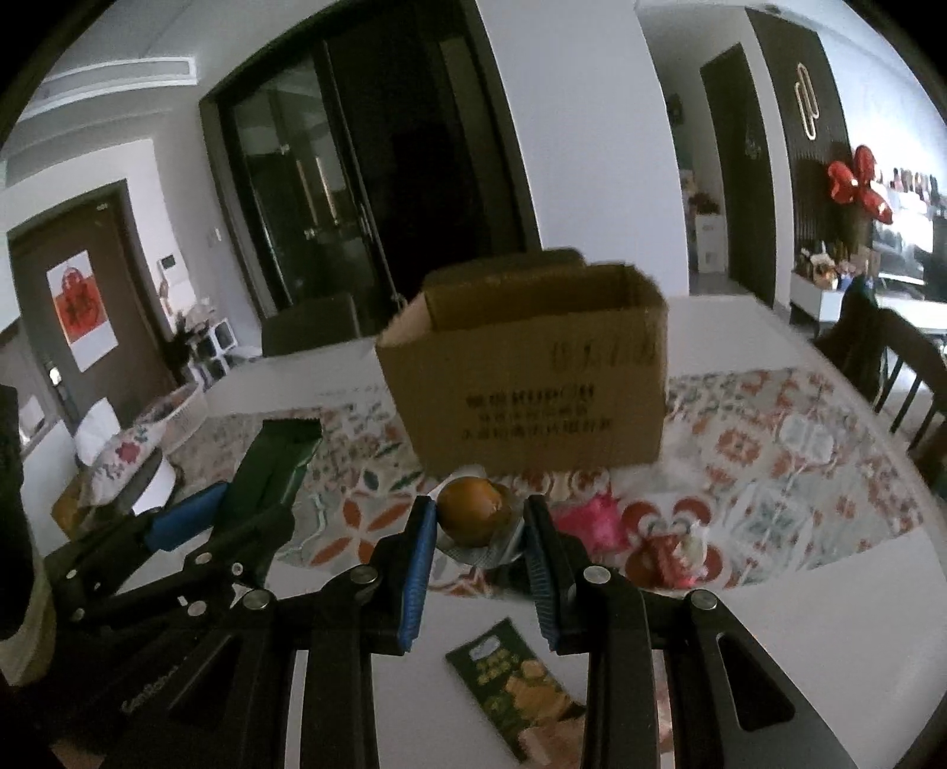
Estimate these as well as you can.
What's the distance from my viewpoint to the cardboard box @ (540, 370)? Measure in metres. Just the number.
0.269
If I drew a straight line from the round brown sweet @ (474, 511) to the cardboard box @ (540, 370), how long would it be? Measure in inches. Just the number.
6.8
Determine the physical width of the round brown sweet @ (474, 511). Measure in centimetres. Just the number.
2.3
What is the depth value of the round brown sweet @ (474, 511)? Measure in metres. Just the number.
0.116
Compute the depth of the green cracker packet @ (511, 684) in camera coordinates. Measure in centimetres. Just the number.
17.2
